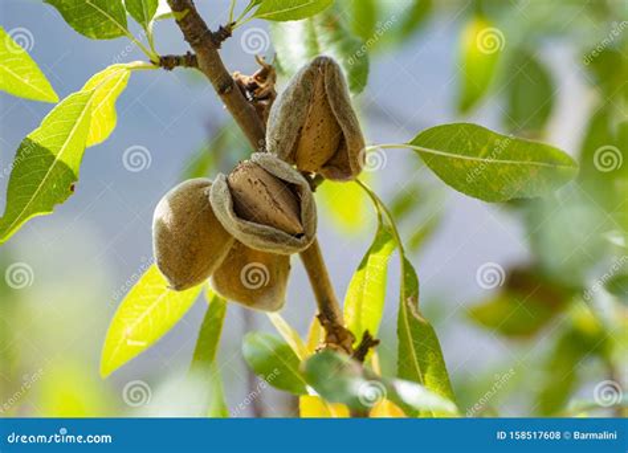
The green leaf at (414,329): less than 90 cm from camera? Yes.
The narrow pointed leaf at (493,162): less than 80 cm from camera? Yes.
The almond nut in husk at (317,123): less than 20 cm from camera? No.
